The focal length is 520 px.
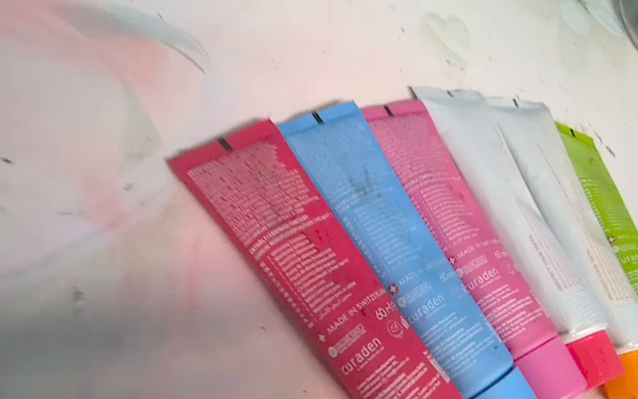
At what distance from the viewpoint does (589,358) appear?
0.207 metres

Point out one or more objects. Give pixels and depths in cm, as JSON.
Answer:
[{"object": "red tube", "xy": [329, 299], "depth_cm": 18.1}, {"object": "blue tube", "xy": [361, 186], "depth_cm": 21.5}]

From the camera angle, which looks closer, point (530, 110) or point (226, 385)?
point (226, 385)

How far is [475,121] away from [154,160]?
15.6 cm

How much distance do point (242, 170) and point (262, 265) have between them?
0.035 metres

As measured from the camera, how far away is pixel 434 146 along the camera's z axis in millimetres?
245

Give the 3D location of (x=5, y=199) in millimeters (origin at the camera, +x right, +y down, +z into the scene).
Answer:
(-93, 1, 170)

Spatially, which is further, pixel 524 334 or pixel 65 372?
pixel 524 334

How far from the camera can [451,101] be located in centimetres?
26.8

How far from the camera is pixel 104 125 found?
0.641ft

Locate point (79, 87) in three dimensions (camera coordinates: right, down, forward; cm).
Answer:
(-8.2, -3.6, 19.8)

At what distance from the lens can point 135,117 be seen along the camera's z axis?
20.2cm

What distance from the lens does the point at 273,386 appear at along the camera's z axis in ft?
0.576

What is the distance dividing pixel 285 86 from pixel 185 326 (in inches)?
4.43

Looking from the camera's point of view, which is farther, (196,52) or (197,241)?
(196,52)

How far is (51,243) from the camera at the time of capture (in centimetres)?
16.9

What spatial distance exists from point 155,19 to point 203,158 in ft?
0.212

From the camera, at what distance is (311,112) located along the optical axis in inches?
9.47
